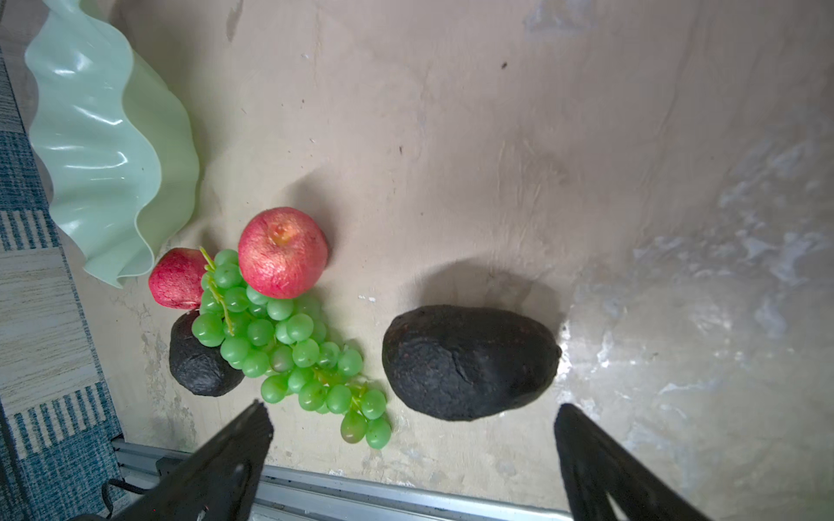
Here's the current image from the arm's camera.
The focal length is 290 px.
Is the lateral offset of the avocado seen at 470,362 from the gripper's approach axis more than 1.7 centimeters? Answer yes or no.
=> yes
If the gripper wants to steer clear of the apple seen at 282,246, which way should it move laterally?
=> right
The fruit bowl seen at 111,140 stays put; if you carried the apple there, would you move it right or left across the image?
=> left
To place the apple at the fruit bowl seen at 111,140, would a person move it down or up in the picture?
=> up
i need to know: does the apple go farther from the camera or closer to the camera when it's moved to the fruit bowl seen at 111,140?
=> farther
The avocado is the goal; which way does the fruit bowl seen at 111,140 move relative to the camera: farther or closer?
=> closer
